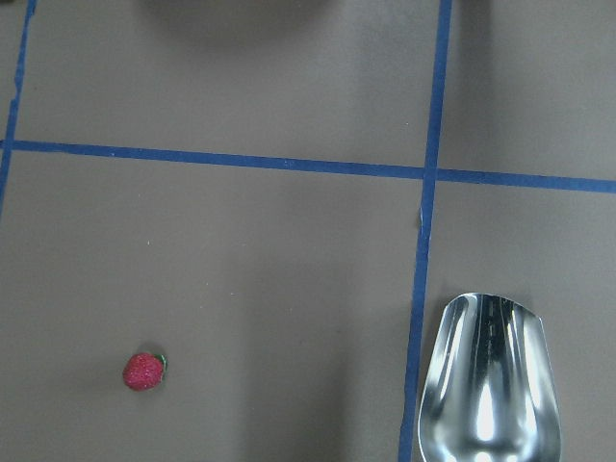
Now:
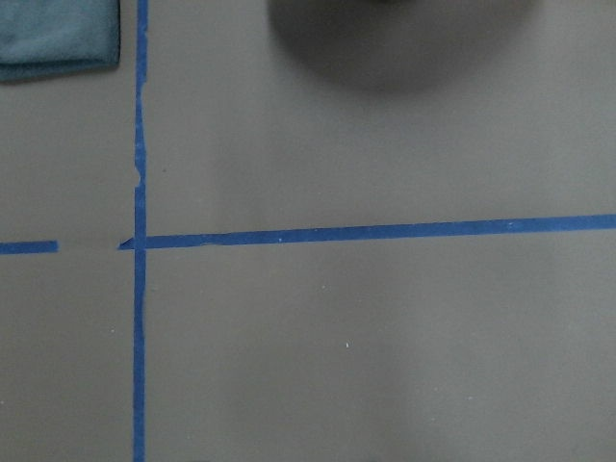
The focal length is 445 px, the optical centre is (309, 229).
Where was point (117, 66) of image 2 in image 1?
[14, 0]
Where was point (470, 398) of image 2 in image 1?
[232, 294]
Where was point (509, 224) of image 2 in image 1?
[285, 162]
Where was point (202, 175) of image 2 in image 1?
[63, 95]
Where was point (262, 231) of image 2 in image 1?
[100, 145]
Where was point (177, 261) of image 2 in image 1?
[33, 161]
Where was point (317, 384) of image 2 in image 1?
[121, 270]
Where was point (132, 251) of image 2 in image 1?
[2, 150]
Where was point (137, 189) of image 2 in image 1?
[12, 101]
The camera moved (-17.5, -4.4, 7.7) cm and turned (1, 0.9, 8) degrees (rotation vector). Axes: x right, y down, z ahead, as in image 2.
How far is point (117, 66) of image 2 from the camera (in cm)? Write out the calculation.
In image 1: (14, 0)
Lens distortion: small
Corrected for the turn = (14, 0) rotated by (-1, -0.9, -8) degrees = (-22, 51)
Parallax in x = -22 - 117 = -139 px
Pixels from centre = -22 - 309 = -331 px
Depth = (focal length · move right - pixels from centre · move ahead) / parallax = (445 · (-17.5) - (-331) · 7.7) / (-139) = (-7787.5 - (-2548.7)) / (-139) = -5238.8 / (-139) = 37.7 cm
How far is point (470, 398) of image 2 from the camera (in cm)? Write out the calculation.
In image 1: (232, 294)
Lens distortion: small
Corrected for the turn = (232, 294) rotated by (-1, -0.9, -8) degrees = (235, 313)
Parallax in x = 235 - 470 = -235 px
Pixels from centre = 235 - 309 = -74 px
Depth = (focal length · move right - pixels from centre · move ahead) / parallax = (445 · (-17.5) - (-74) · 7.7) / (-235) = (-7787.5 - (-569.8)) / (-235) = -7217.7 / (-235) = 30.7 cm
